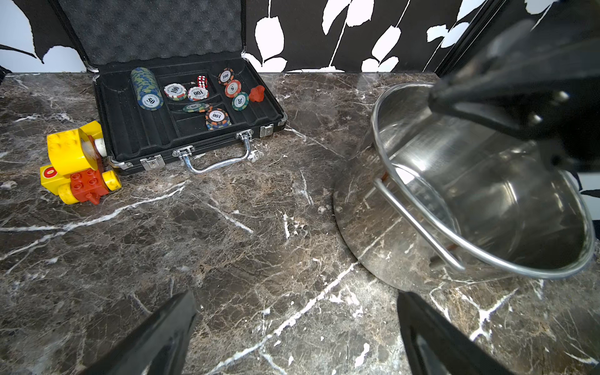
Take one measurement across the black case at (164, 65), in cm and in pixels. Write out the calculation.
True size ~ 30.2 cm
Edge pixels: (94, 91), (245, 36)
Size in the image = sqrt((245 - 94)**2 + (91 - 36)**2) = 161 px
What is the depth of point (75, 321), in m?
0.23
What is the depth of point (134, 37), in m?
0.37
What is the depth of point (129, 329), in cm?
23.6
